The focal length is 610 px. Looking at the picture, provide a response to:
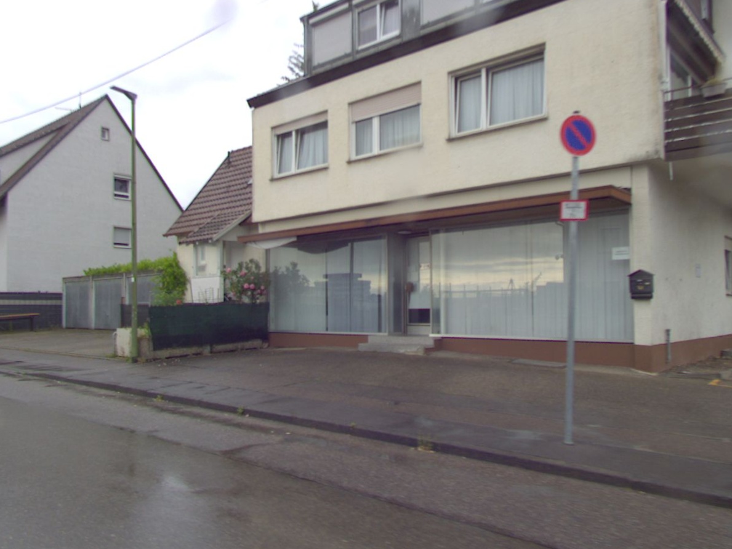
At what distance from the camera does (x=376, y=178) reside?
551 inches

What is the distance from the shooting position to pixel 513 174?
11.8 m

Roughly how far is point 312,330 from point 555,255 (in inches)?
268

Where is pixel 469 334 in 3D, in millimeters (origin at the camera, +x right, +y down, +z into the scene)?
(2160, 1219, 12877)

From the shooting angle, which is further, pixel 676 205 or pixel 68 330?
pixel 68 330

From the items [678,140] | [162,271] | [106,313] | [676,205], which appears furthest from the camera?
[106,313]

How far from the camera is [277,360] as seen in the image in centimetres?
1338

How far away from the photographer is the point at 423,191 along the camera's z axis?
13120 millimetres

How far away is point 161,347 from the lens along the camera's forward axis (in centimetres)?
1424

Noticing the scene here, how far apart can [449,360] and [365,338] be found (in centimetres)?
288

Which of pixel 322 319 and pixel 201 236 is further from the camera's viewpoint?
pixel 201 236

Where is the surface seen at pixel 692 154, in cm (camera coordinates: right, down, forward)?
(525, -188, 1002)

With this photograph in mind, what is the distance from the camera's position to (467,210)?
1147 centimetres

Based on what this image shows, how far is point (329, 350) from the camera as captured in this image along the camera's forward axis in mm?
14565

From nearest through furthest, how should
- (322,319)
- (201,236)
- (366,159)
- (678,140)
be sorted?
(678,140) < (366,159) < (322,319) < (201,236)

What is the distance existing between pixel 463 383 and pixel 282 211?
8.04 metres

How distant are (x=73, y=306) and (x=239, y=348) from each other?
16153 mm

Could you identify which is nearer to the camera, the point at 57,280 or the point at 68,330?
the point at 68,330

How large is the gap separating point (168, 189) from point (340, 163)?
946 inches

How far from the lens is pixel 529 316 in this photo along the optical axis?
1210cm

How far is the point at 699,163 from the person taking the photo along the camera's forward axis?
10.7 meters

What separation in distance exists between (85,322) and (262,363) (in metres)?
17.9

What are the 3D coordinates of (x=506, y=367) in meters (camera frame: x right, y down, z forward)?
(2.52, 1.63, 11.06)
